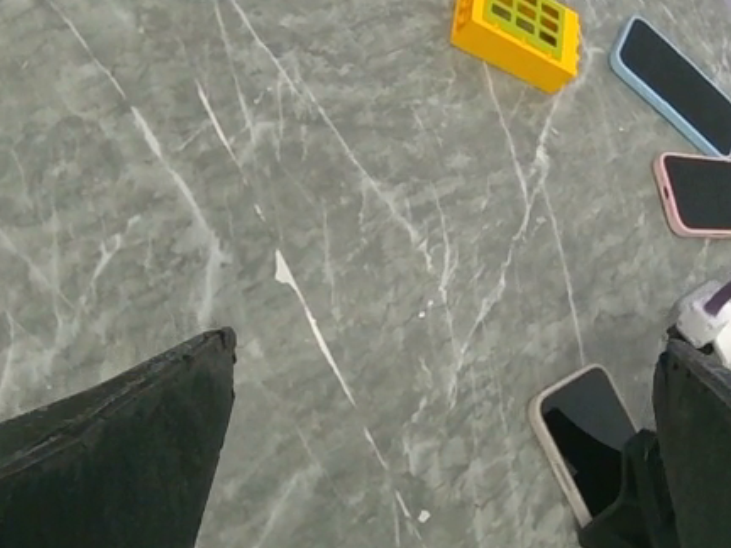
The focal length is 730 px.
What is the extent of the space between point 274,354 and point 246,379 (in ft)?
0.07

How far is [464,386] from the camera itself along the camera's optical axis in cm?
45.9

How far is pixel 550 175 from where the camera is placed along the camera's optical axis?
1.799 ft

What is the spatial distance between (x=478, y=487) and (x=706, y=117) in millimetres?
420

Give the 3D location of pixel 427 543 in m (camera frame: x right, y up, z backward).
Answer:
(0.036, -0.153, -0.416)

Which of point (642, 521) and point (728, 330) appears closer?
point (728, 330)

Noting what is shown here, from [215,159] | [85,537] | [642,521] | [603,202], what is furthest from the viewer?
[603,202]

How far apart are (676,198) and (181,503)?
551 millimetres

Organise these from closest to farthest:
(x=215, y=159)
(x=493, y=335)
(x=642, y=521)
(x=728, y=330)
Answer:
(x=728, y=330)
(x=642, y=521)
(x=215, y=159)
(x=493, y=335)

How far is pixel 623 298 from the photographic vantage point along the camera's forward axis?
53.9 centimetres

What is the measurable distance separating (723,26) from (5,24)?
659mm

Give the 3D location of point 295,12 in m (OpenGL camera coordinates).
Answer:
(-0.045, 0.175, -0.499)

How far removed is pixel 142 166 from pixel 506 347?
24.8cm

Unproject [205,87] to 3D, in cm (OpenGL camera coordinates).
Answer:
(-9.4, 11.2, -45.4)

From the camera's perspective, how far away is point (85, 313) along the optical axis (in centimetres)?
38.7

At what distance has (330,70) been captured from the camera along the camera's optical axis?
496 millimetres

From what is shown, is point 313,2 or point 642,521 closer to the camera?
point 642,521

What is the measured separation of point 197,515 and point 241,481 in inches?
10.29

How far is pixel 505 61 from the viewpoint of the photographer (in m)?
0.55

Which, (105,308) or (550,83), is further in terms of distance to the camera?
(550,83)

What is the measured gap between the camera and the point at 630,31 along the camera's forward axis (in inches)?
24.88

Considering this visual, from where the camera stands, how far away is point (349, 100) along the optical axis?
493mm

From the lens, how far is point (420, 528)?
0.42m
